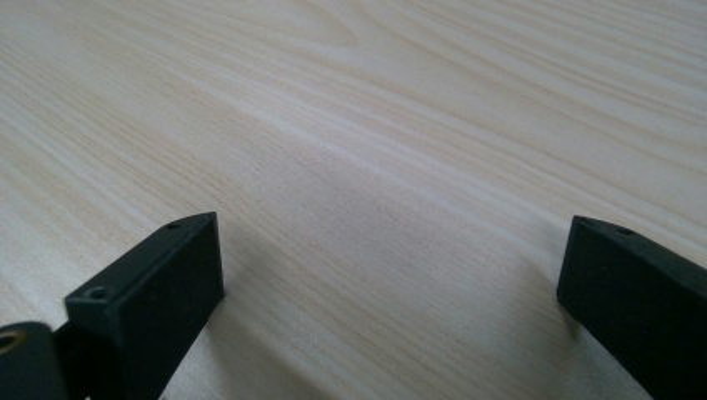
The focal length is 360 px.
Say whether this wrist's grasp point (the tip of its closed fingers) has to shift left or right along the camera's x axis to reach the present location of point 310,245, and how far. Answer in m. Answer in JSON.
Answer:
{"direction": "left", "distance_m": 0.021}

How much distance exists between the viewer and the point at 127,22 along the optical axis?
0.149m

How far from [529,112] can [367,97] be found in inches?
2.26

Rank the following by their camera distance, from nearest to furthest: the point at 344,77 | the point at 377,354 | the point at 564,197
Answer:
the point at 377,354, the point at 564,197, the point at 344,77

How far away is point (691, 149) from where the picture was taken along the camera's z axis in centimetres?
12.1

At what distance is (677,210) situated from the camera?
110 mm

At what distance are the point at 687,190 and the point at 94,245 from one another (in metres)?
0.181

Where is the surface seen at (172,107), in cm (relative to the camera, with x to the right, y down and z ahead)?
(-6.4, -3.3, 12.8)

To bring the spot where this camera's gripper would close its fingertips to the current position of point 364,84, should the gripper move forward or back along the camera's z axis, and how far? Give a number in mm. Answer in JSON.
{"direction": "forward", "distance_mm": 21}

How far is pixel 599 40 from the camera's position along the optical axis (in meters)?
0.145

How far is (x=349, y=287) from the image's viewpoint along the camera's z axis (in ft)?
0.325

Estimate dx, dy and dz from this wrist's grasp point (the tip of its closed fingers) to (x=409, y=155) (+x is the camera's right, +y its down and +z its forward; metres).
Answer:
(0.010, -0.021, 0.007)

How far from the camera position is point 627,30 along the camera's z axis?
14.7cm

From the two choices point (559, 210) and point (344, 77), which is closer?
point (559, 210)

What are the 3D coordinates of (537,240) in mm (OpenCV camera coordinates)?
(54, 12, 105)

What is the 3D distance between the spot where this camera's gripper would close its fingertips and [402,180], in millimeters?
14

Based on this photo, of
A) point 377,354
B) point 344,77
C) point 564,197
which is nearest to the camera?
point 377,354

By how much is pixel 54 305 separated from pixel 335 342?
0.076m

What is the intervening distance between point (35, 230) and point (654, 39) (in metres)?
0.231

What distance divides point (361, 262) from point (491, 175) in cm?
5.1

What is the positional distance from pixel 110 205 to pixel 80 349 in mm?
68

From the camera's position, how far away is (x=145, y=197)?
11.1 cm

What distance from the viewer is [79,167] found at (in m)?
0.116

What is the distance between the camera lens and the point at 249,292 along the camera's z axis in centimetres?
9.8

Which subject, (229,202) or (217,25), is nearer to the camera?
(229,202)

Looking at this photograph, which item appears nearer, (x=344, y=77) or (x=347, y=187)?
(x=347, y=187)

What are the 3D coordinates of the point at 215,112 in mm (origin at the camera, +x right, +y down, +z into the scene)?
(-48, -31, 127)
